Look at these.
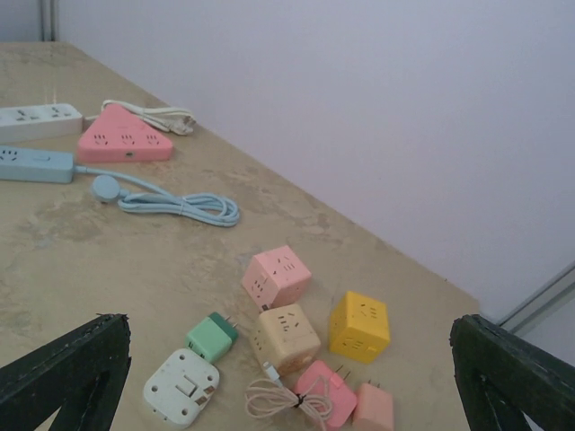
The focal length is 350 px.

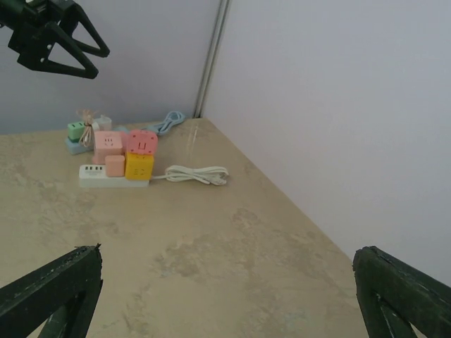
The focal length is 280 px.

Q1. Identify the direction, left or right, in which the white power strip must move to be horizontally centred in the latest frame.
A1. right

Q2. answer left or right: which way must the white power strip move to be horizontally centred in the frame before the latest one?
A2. right

